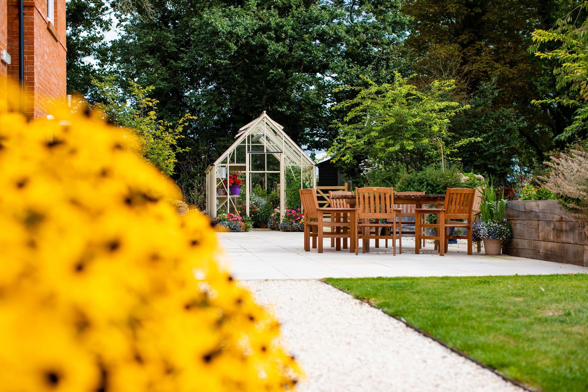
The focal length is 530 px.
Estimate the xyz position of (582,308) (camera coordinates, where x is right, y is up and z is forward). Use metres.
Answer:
(2.30, -0.90, 4.21)

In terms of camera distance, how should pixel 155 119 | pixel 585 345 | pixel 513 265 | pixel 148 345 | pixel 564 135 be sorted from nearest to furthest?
pixel 148 345
pixel 585 345
pixel 513 265
pixel 564 135
pixel 155 119

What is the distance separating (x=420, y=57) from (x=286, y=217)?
11.6 meters

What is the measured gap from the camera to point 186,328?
1109 millimetres

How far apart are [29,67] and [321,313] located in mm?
7204

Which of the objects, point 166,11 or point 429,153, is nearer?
point 429,153

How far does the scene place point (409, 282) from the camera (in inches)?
215

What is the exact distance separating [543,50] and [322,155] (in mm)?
10123

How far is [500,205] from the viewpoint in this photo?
868 centimetres

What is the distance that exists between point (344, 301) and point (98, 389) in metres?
3.72

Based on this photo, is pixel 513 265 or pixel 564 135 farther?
pixel 564 135

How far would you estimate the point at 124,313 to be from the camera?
100cm

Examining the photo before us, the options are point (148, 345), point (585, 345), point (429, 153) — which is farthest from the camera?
point (429, 153)

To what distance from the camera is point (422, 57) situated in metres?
23.0

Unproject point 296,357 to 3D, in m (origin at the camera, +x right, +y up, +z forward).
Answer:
(0.01, -0.92, 3.00)

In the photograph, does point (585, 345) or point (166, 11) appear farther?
point (166, 11)

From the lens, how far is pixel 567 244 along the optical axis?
7.42 meters

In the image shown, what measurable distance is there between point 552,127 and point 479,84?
4.45m

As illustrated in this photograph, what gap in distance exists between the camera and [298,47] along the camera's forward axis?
68.2ft

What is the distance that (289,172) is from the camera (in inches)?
687

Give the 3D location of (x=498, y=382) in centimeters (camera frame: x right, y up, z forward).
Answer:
(102, -93, 263)

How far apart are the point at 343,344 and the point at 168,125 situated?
62.4ft

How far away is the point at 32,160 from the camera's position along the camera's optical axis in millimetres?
1203
